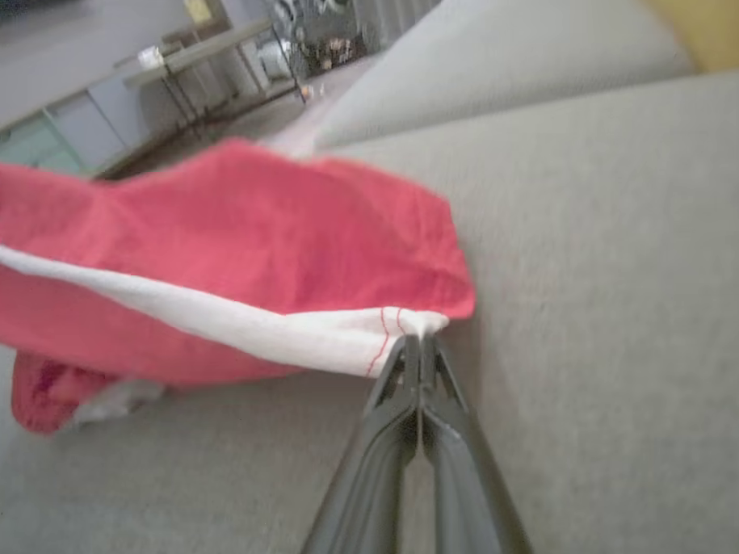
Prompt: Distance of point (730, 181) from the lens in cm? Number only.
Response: 17

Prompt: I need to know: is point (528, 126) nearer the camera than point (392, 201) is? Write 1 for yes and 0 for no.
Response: 0

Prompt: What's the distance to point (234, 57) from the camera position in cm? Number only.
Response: 317

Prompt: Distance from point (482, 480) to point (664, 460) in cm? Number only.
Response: 9

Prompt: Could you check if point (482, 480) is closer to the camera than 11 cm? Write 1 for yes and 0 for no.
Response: 1

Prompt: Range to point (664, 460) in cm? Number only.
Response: 10

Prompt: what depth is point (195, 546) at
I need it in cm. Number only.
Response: 15

